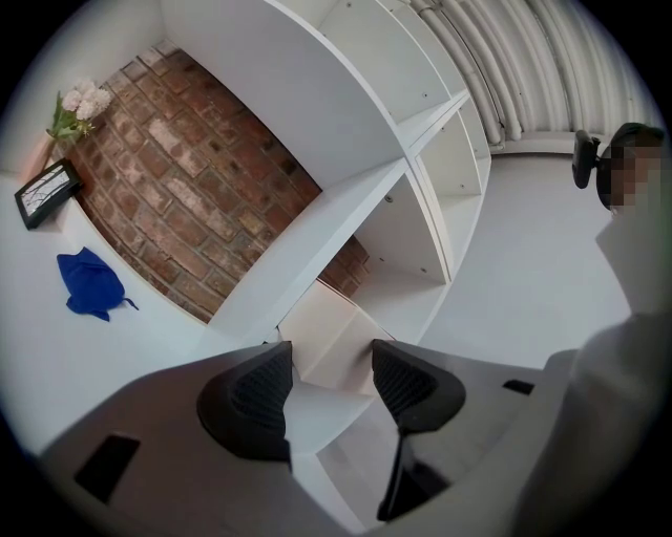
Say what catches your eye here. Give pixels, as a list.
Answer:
- box (327, 334)

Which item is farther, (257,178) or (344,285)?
(344,285)

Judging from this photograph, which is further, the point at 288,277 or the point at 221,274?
the point at 221,274

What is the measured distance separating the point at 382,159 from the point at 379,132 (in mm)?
39

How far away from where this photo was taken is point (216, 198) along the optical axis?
11.98 inches

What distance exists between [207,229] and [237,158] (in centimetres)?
18.6

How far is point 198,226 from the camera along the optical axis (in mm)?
296

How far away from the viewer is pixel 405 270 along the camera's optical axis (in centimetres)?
37.6

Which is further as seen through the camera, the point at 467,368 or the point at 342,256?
the point at 342,256

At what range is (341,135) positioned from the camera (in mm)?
196

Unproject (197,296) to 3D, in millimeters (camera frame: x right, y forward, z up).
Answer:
(-345, 319, -74)

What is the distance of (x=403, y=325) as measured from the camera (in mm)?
305

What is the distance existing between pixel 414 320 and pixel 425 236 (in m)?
0.172

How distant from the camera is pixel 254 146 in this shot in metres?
0.316

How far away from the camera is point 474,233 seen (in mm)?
647

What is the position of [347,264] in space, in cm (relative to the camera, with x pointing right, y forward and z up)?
(3.7, 53.7, 0.7)

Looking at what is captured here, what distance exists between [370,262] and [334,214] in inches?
17.07

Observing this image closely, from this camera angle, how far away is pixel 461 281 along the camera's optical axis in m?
0.569
